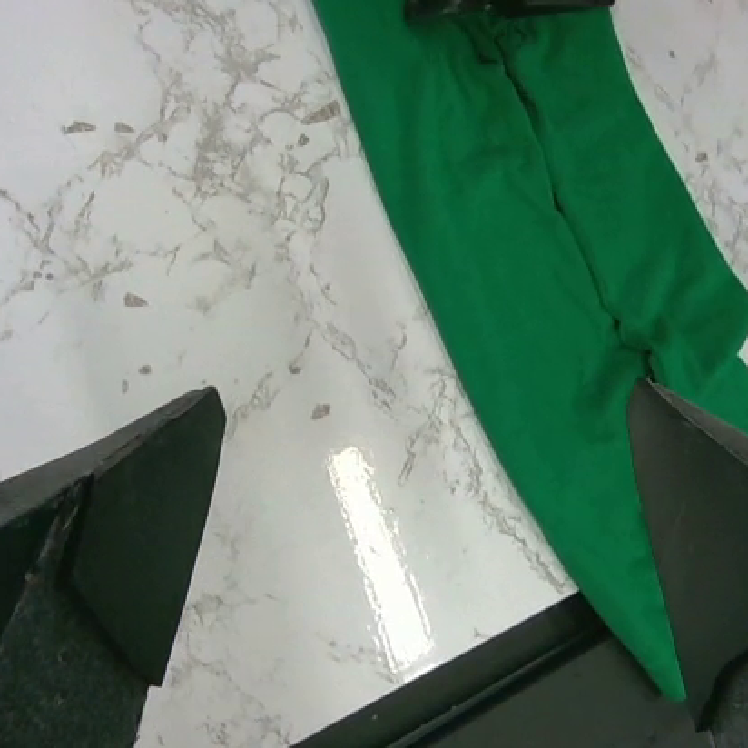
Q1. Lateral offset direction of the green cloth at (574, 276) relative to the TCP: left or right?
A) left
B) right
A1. B

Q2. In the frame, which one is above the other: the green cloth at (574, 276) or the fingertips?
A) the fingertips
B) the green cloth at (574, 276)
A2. B

